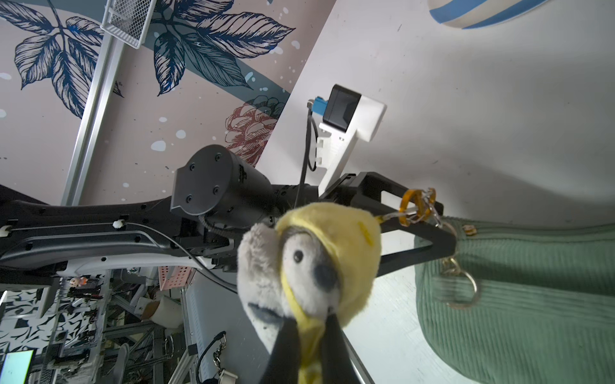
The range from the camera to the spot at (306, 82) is 56cm.
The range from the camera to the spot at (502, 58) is 27cm.
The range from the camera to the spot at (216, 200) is 16cm.
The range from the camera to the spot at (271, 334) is 8cm.
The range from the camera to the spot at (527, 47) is 26cm.
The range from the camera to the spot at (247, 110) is 64cm.
